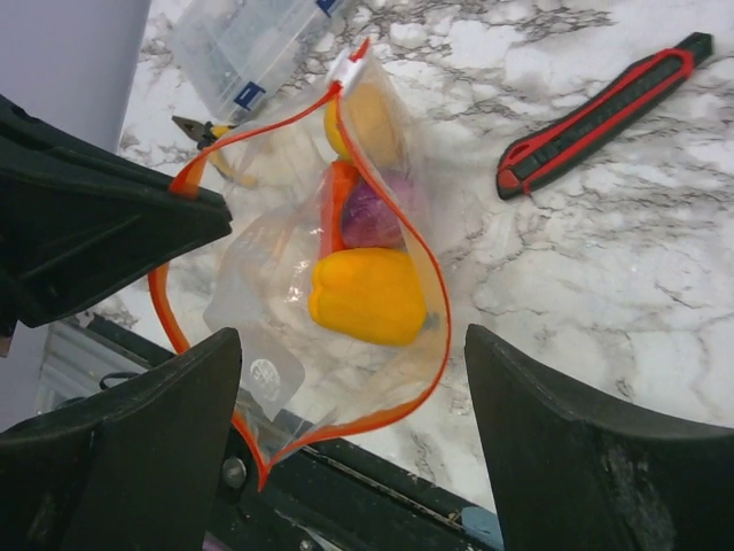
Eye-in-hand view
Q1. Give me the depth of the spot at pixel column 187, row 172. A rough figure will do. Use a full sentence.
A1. In this image, the depth of the spot at pixel column 187, row 172 is roughly 18 centimeters.

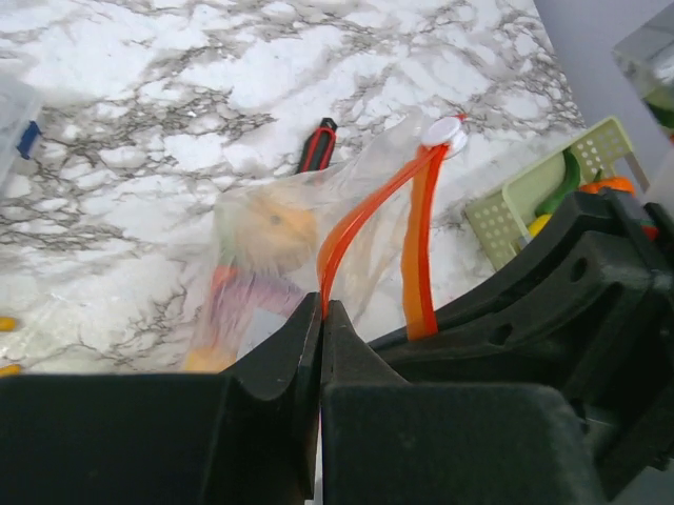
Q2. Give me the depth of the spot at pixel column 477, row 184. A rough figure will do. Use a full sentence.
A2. In this image, the depth of the spot at pixel column 477, row 184 is roughly 58 centimeters.

